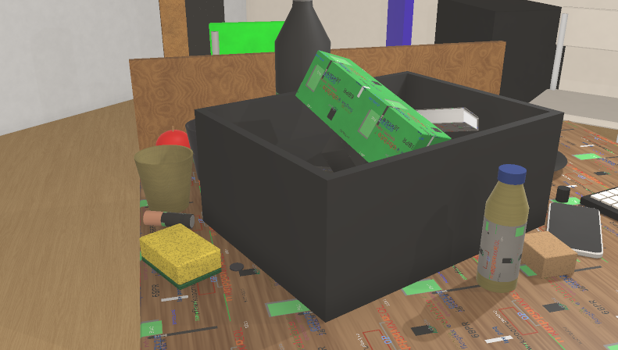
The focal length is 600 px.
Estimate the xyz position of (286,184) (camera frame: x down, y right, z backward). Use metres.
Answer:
(0.011, -0.025, -0.655)

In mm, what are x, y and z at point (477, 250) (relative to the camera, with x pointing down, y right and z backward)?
(99, 223, -785)

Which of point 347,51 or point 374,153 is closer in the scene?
point 374,153

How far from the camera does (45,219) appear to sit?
2.63 metres

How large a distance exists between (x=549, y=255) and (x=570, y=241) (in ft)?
0.31

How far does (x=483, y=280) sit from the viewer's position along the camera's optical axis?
71.3 centimetres

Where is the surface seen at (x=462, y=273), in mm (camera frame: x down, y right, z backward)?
(123, 193, -747)

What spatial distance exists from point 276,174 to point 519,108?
389 mm

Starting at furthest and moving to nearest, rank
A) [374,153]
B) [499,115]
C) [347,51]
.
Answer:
[347,51]
[499,115]
[374,153]

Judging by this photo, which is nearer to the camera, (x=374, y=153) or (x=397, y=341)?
(x=397, y=341)

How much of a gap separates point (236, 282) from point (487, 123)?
447mm

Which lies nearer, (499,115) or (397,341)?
(397,341)

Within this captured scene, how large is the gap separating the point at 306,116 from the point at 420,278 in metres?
0.32

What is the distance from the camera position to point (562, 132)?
125.4 cm

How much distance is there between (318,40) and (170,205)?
0.33m

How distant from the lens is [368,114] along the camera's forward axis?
74.2cm

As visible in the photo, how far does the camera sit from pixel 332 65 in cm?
78.7

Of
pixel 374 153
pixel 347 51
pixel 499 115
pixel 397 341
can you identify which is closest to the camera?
pixel 397 341

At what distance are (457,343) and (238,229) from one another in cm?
31.4

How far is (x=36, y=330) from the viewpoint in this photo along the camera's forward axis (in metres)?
1.91

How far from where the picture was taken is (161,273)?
0.74 meters

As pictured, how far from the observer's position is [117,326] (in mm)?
1929

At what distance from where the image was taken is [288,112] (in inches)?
35.09
